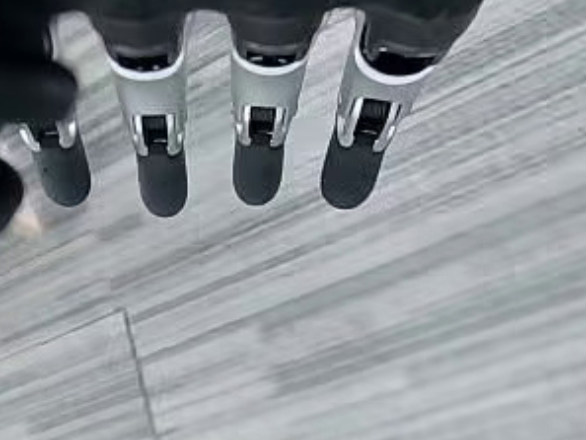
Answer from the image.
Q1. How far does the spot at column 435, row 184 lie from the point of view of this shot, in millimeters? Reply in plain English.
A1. From the lens, the spot at column 435, row 184 is about 705 millimeters away.

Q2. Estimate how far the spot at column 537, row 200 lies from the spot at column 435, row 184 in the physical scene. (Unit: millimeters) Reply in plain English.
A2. Measured in 3D, the distance from the spot at column 435, row 184 to the spot at column 537, row 200 is 91 millimeters.

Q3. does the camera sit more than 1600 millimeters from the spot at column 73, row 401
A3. No

